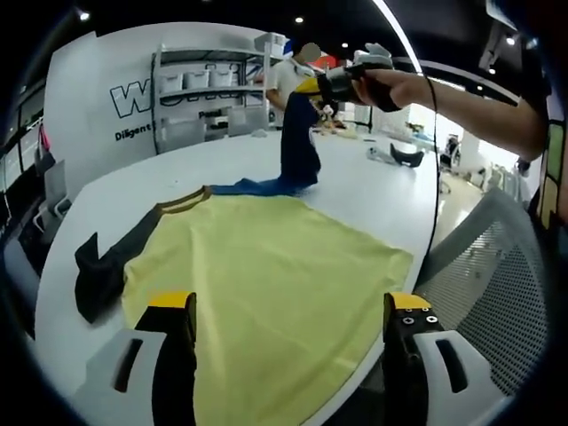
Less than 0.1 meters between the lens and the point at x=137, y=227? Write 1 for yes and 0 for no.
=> 0
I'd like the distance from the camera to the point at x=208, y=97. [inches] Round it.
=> 89 inches
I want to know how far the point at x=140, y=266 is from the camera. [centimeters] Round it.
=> 19 centimeters
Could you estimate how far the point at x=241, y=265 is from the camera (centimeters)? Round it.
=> 23 centimeters
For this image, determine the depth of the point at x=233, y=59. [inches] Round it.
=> 82 inches
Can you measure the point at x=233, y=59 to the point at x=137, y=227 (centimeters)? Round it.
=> 305 centimeters
